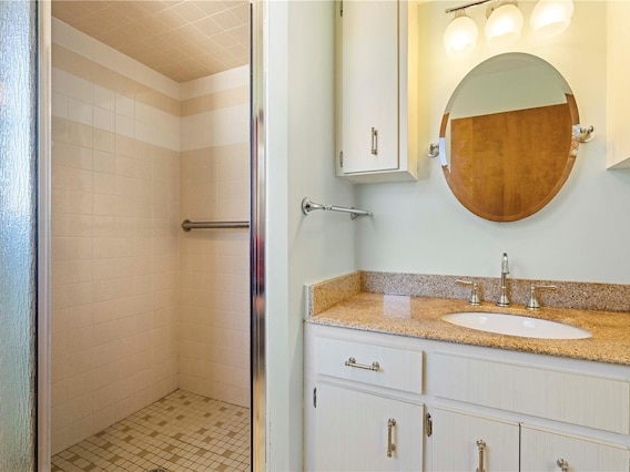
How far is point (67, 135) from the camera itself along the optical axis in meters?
1.53

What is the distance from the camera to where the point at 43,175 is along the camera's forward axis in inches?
25.6

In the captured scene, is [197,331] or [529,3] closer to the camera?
[529,3]

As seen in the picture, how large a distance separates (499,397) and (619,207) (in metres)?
0.86

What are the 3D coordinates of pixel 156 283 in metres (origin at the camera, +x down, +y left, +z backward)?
(0.29, 0.96, -2.00)

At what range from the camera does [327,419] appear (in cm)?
111

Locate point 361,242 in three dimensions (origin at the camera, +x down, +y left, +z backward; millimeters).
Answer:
(31, -228, -1594)

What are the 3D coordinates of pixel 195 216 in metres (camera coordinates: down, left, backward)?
(-0.12, 0.75, -2.08)

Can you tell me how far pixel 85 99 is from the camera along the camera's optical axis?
163 centimetres

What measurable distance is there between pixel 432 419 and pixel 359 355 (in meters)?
0.27

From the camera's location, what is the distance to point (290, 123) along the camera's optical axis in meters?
1.12

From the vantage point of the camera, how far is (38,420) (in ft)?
2.10

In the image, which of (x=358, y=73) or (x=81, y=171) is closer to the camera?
(x=358, y=73)

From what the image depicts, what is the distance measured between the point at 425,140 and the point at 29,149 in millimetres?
1352

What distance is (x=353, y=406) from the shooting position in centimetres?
107

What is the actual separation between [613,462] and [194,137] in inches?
90.6

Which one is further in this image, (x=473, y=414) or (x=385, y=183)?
(x=385, y=183)

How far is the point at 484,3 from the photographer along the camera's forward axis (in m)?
1.33

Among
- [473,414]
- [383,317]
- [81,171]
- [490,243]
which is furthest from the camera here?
[81,171]

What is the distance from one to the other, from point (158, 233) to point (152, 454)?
3.84 feet

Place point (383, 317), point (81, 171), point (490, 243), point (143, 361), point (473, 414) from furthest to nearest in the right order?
1. point (143, 361)
2. point (81, 171)
3. point (490, 243)
4. point (383, 317)
5. point (473, 414)

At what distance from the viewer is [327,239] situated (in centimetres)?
135

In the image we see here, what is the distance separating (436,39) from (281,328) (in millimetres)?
1390
